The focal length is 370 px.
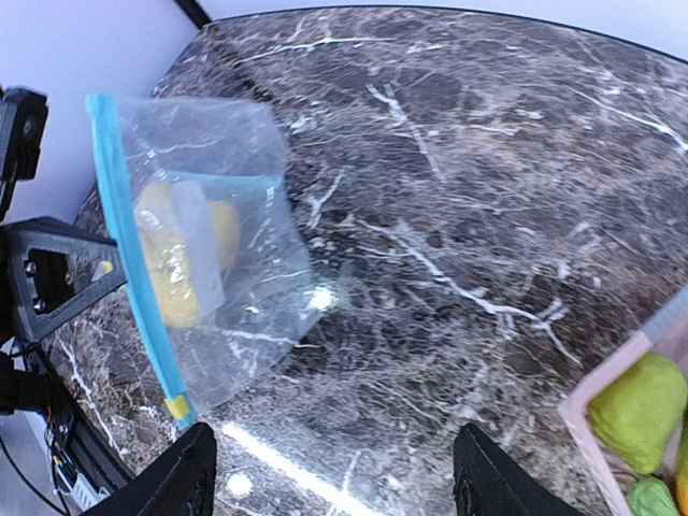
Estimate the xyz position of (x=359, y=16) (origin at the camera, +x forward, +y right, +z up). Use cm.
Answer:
(46.1, 3.7, 35.6)

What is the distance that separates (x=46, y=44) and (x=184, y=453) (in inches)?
28.43

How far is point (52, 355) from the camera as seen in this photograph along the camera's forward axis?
459 mm

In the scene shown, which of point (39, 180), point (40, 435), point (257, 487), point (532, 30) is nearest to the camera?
point (257, 487)

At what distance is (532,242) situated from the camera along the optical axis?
0.278 m

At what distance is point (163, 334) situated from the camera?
186mm

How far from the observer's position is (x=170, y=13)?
2.007ft

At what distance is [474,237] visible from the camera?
0.979 ft

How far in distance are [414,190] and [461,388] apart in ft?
0.592

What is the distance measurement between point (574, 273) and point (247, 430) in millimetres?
316

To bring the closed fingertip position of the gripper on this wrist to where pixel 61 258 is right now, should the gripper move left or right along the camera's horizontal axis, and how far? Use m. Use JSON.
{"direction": "left", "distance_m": 0.163}

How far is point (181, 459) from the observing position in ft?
0.233

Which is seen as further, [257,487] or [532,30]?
[532,30]

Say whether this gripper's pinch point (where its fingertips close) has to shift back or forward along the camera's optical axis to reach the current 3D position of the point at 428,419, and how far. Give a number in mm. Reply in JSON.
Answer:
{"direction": "forward", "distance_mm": 168}

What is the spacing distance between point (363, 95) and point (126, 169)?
1.003ft

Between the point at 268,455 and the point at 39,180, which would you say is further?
the point at 39,180

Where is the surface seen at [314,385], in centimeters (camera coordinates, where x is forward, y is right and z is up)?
(30.3, -1.7, -10.9)

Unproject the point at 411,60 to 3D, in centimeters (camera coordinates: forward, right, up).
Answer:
(39.4, 9.3, 23.9)

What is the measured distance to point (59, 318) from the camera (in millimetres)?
161

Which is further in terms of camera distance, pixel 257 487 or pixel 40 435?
pixel 40 435

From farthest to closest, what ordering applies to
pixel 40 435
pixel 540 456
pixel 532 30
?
pixel 40 435 → pixel 532 30 → pixel 540 456

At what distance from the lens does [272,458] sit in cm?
29.2

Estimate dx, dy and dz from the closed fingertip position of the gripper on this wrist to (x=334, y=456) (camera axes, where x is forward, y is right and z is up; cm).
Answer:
(18.2, 0.0, -11.1)

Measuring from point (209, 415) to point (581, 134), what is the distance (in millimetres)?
459

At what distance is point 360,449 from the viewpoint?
27.0 centimetres

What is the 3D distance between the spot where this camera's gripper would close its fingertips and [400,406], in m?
0.198

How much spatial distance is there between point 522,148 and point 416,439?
275 mm
